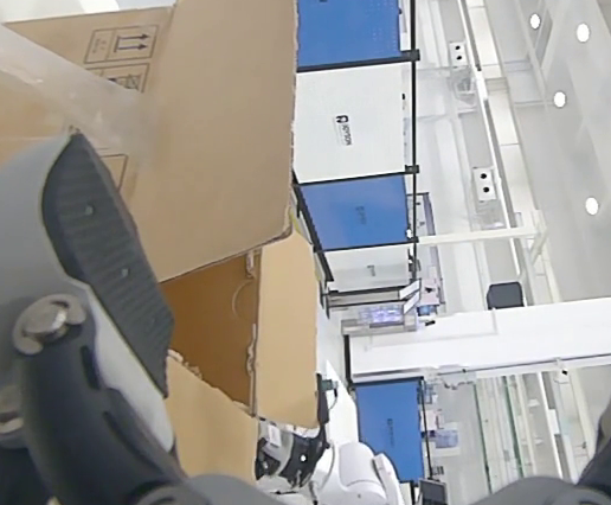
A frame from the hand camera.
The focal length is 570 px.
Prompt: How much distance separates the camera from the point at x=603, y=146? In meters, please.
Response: 5.624

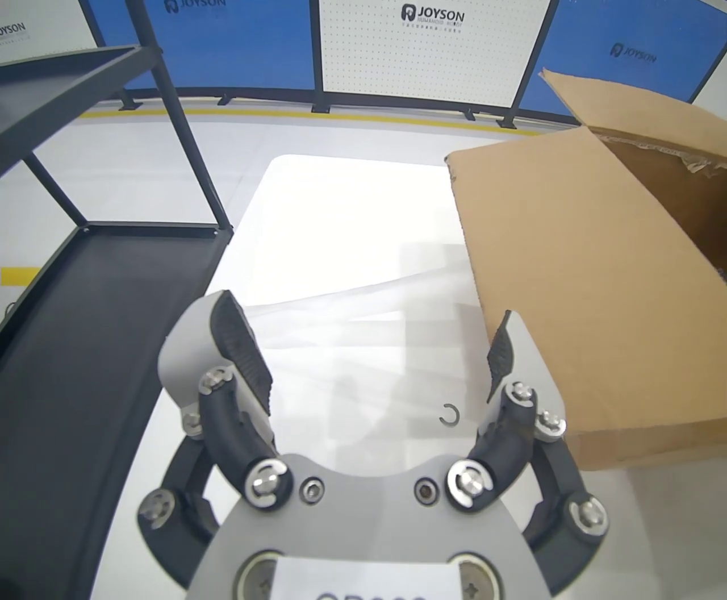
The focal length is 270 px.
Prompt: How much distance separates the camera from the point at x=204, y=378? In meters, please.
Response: 0.078

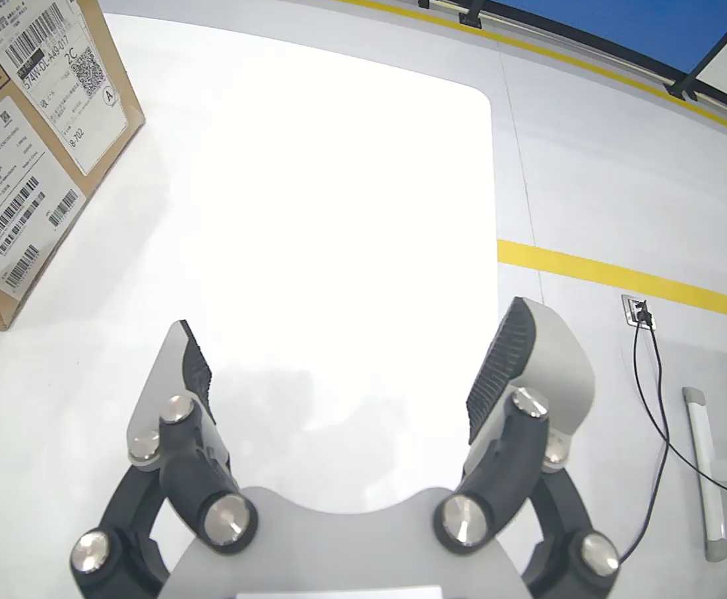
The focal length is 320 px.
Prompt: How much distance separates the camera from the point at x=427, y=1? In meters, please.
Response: 1.836

